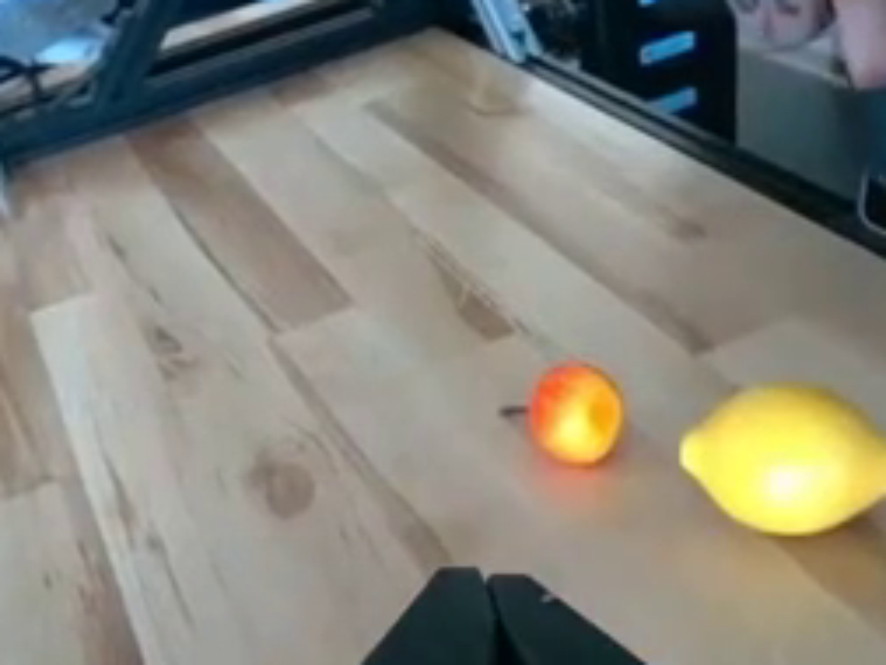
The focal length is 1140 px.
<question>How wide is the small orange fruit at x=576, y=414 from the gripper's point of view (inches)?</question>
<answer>1.2 in</answer>
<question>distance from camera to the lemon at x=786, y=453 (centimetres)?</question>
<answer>31.9 cm</answer>
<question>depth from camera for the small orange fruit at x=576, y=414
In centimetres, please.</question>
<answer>37.0 cm</answer>
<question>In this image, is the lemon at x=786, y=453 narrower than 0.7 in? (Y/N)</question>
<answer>N</answer>
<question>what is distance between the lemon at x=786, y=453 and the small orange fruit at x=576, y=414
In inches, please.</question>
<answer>2.9 in</answer>
